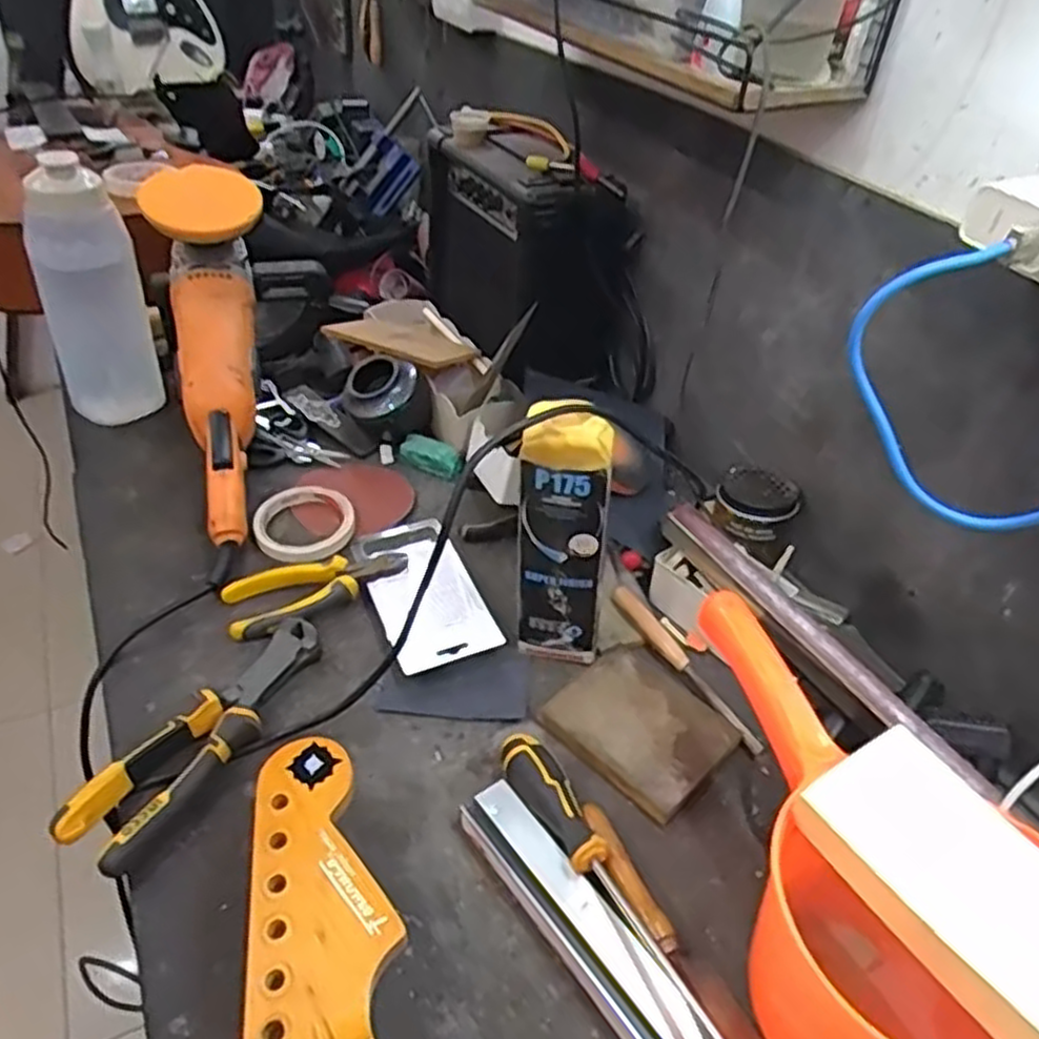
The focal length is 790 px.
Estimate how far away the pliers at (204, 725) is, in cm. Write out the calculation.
Opposite edges: (317, 632), (98, 864)
Actual size across the line of sight ≈ 22.5 cm
Size in pixels = √((317 - 98)² + (864 - 632)²) = 319 px
Distance = focal length × actual size / size in pixels = 790 × 22.5 / 319 = 55.7 cm
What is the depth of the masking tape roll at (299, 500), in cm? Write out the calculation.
Opposite edges: (251, 524), (356, 524)
Actual size across the line of sight ≈ 9.8 cm
Size in pixels = 356 - 251 = 105 px
Distance = focal length × actual size / size in pixels = 790 × 9.8 / 105 = 73.7 cm
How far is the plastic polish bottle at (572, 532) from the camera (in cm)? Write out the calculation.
Opposite edges: (570, 399), (548, 656)
Actual size across the line of sight ≈ 19.1 cm
Size in pixels = √((570 - 548)² + (656 - 399)²) = 258 px
Distance = focal length × actual size / size in pixels = 790 × 19.1 / 258 = 58.5 cm
